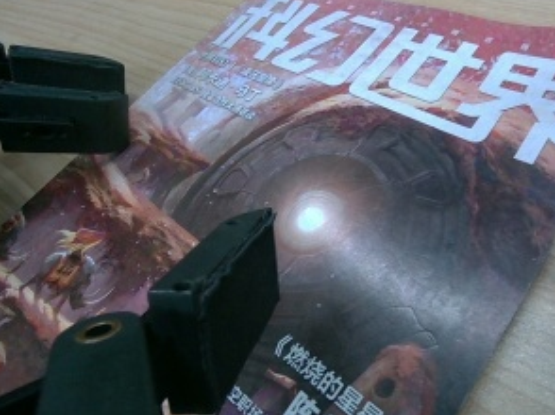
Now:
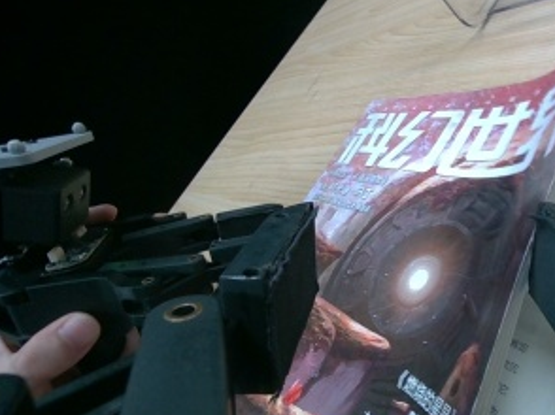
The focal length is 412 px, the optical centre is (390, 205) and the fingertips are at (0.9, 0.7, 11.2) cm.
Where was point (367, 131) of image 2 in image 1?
[261, 12]
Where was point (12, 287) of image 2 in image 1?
out of view
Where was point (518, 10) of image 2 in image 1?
out of view
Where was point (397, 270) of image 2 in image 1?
[282, 201]
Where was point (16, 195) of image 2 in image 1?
out of view
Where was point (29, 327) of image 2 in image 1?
out of view
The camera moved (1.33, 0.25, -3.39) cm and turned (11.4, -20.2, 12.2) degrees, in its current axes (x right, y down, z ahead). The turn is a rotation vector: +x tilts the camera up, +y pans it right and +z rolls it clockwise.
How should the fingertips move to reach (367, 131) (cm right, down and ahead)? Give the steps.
In image 1: (261, 12)
Lens distortion: small
Without the rotation = (261, 12) rotated by (-11.4, 20.2, -12.2) degrees = (388, 125)
Parallax in x = 388 - 367 = 21 px
Pixels from centre = 388 - 390 = -2 px
Depth = (focal length * move right - pixels from centre * move ahead) / parallax = (412 * 1.33 - (-2) * (-3.39)) / 21 = (547.96 - 6.78) / 21 = 541.18 / 21 = 25.8 cm
Right of the camera = (x - centre x) * depth / focal length = (367 - 390) * 25.8 / 412 = -1.4 cm
Down from the camera = (y - centre y) * depth / focal length = (131 - 205) * 25.8 / 412 = -4.6 cm
From the fingertips = (right, down, depth) - fingertips = (-1.4, -4.6, 25.8) - (0.9, 0.7, 11.2) = (-2.3, -5.3, 14.6) cm
Would the fingertips close on that exact spot? no
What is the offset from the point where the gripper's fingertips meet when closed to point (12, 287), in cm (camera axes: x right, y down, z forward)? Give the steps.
In image 1: out of view, so can't triangulate
Depth: about 17.6 cm
Right of the camera: about -16.3 cm
Down from the camera: about 3.6 cm
From the fingertips = (right, down, depth) - fingertips = (-16.3, 3.6, 17.6) - (0.9, 0.7, 11.2) = (-17.2, 2.9, 6.4) cm
Would the fingertips close on that exact spot? no
